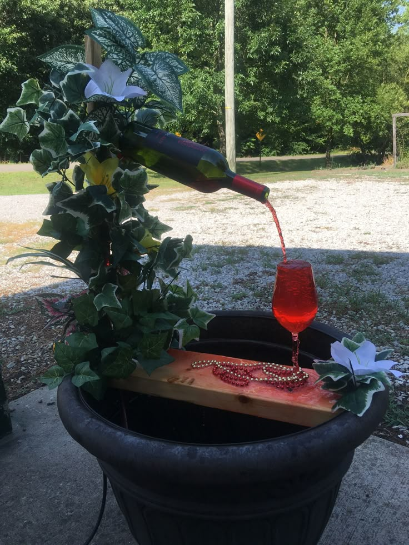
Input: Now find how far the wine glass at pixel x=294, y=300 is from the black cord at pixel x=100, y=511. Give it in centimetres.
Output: 68.4 centimetres
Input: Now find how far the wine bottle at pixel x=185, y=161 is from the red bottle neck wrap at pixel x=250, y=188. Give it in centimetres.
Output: 12.3 centimetres
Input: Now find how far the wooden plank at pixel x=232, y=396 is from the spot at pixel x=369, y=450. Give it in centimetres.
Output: 78.0 centimetres
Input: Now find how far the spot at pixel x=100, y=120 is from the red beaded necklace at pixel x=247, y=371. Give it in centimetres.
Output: 52.1 centimetres
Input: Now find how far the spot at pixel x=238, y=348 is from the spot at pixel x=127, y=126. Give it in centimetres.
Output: 55.4 centimetres
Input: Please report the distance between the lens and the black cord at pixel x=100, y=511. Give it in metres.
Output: 1.574 metres
